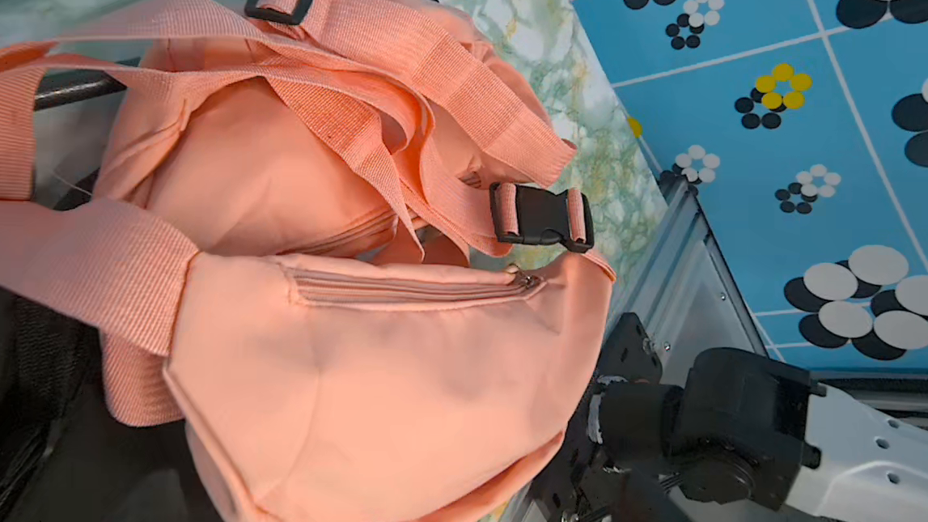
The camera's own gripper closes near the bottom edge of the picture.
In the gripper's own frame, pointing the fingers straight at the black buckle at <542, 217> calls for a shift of 9.5 cm right and 7.2 cm down.
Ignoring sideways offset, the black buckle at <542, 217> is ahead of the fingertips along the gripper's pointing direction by 22.6 cm.
